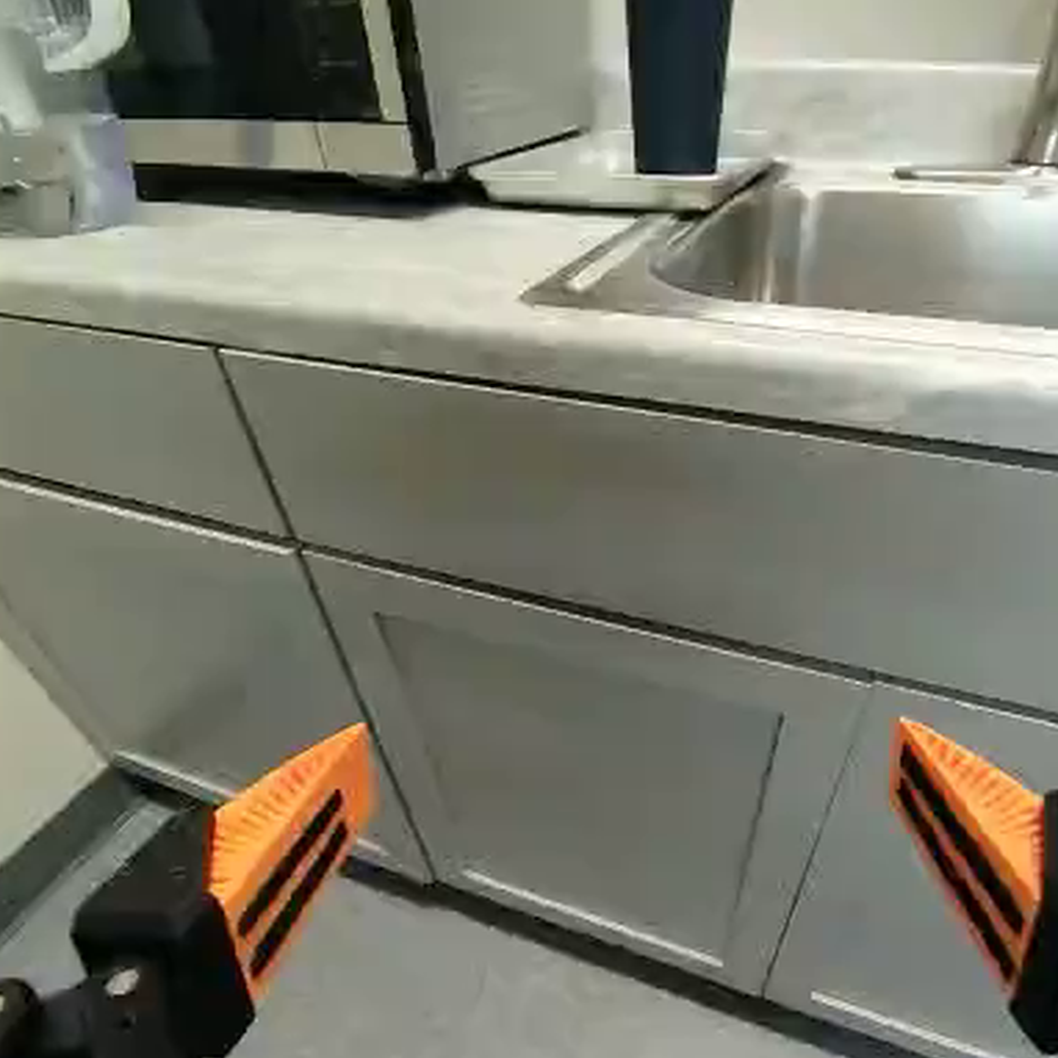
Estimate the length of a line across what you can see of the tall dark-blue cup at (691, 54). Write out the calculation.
Physical size ≈ 7.6 cm
Edge pixels: (630, 54), (727, 54)
Apparent size = 727 - 630 = 97 px
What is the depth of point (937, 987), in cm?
66.4
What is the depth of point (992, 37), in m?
0.663
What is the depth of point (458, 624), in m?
0.523
